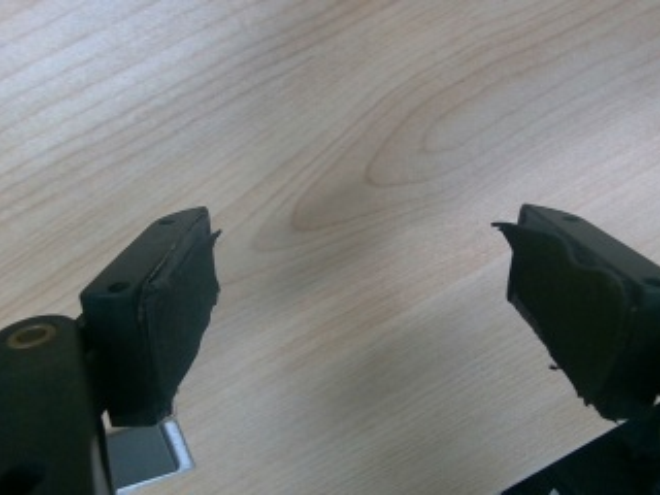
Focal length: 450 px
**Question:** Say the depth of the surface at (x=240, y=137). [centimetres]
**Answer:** 14.9 cm.

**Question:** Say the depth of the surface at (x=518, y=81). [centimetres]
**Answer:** 15.1 cm.

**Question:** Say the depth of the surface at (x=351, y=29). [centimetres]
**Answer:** 14.6 cm.

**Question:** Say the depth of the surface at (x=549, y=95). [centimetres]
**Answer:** 15.2 cm.

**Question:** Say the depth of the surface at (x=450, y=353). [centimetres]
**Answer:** 16.2 cm.

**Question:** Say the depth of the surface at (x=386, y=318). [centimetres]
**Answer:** 15.9 cm.

